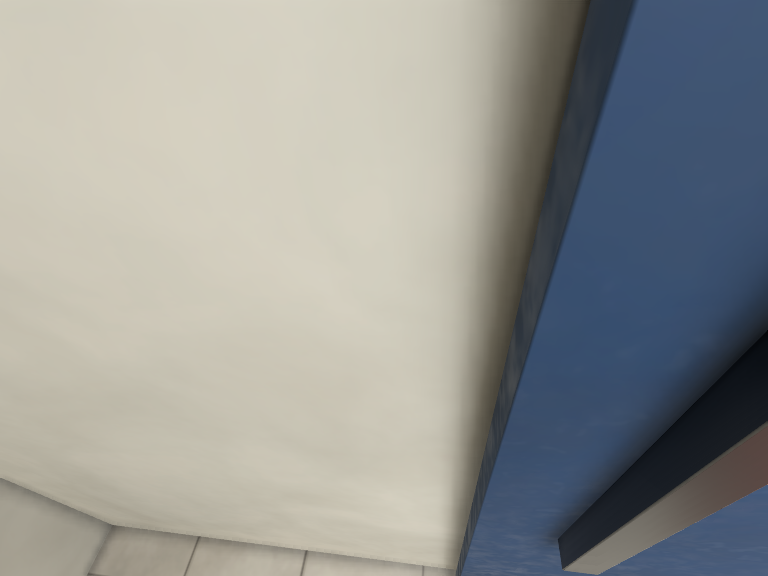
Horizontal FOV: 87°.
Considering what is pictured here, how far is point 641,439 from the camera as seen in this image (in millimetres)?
344

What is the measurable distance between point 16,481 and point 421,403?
1304 mm

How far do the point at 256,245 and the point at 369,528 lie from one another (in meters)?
0.945

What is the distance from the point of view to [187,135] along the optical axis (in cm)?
25.5

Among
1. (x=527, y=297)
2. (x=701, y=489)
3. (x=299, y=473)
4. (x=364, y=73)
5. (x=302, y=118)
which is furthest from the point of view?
(x=299, y=473)

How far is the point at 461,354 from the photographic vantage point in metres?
0.397

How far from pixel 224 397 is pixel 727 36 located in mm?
571

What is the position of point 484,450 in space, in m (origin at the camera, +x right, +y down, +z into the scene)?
(0.141, 0.228, 0.564)

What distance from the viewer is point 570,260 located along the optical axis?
0.208 m

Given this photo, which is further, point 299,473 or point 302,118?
point 299,473

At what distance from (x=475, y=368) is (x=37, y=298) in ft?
1.503

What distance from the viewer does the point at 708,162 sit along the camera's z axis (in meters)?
0.162

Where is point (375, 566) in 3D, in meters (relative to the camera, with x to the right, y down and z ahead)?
(-0.028, 0.919, 1.326)

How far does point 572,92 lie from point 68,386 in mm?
706

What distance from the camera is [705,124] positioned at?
0.151m

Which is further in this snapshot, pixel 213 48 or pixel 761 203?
pixel 213 48

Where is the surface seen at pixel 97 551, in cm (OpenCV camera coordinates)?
(-101.7, 93.5, 142.6)

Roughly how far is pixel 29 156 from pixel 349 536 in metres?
1.154

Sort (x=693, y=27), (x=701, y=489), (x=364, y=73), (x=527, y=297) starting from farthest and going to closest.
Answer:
(x=701, y=489) > (x=527, y=297) > (x=364, y=73) > (x=693, y=27)

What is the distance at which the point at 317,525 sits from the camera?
3.483ft

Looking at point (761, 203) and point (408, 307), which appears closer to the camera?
point (761, 203)

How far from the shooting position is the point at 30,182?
30.0cm

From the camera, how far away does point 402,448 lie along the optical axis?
1.954 ft
